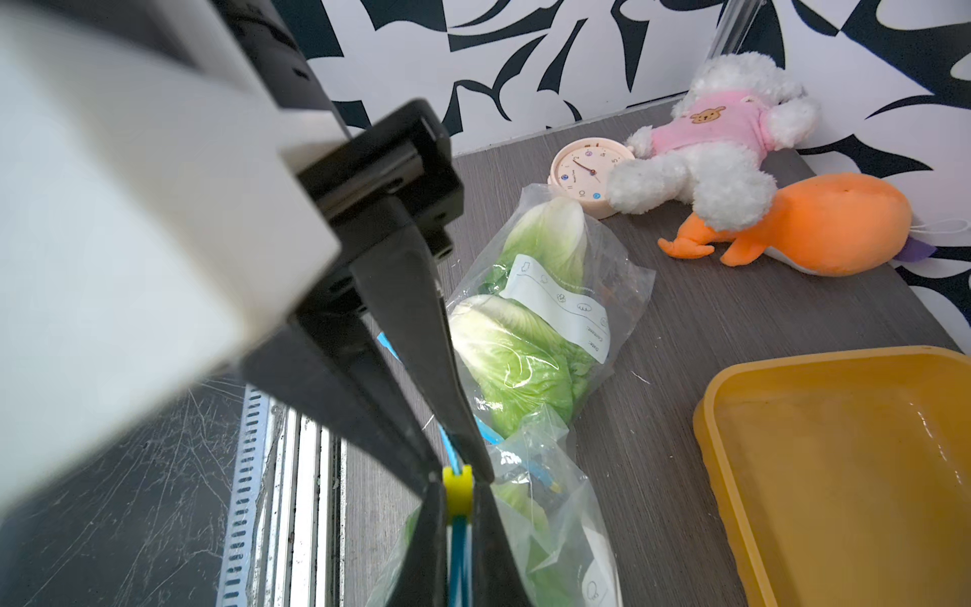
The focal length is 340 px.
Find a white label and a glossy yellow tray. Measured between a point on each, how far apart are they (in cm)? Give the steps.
White label: at (574, 314), depth ≈ 35.2 cm
Glossy yellow tray: at (834, 439), depth ≈ 34.0 cm
Gap across the image ≈ 28.2 cm
Depth gap = 35.2 − 34.0 = 1.2 cm
Straight-line distance = √(gap across the image² + depth gap²) = √(28.2² + 1.2²) = 28.2 cm
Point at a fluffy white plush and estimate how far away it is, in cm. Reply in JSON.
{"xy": [709, 175], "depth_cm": 39.0}
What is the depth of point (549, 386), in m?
0.336
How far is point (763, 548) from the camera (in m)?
0.317
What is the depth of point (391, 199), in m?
0.103
